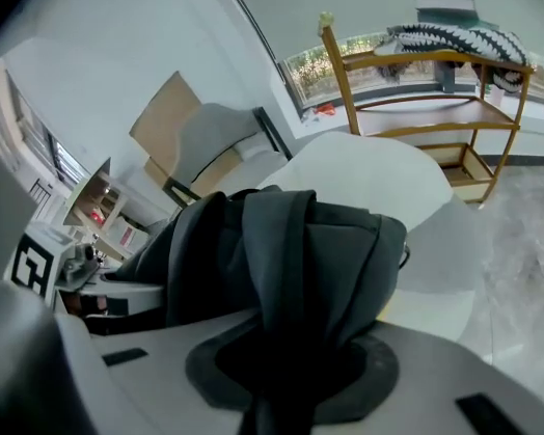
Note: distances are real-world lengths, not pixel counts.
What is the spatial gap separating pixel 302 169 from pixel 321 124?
0.43 m

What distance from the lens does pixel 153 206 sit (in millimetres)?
1351

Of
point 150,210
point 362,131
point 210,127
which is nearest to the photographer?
point 362,131

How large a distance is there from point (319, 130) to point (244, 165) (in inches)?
15.80

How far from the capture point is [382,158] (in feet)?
1.15

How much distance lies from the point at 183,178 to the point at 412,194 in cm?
87.9

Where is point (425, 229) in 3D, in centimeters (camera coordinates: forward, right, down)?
(30.8, 41.2, 2.6)

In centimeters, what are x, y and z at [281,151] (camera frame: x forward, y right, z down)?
(62.2, 3.6, -27.3)

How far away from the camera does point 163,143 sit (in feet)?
2.91

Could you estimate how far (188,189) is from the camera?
2.294 ft

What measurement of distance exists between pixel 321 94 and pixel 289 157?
58.8 centimetres

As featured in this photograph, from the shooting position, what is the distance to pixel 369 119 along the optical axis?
46.9 centimetres

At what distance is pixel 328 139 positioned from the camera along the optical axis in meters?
0.42

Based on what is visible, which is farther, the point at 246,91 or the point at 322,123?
the point at 322,123

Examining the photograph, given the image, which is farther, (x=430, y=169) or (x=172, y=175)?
(x=172, y=175)

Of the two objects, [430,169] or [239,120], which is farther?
[239,120]

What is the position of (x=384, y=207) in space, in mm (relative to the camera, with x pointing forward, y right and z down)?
(379, 318, -35)

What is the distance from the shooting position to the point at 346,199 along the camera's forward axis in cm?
44.1

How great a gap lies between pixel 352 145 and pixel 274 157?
1.057 feet

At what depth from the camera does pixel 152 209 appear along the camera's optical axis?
55.25 inches

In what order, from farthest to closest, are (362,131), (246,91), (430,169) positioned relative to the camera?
(246,91) > (362,131) > (430,169)

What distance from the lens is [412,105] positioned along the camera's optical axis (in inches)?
16.58

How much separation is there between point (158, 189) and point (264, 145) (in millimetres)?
1070
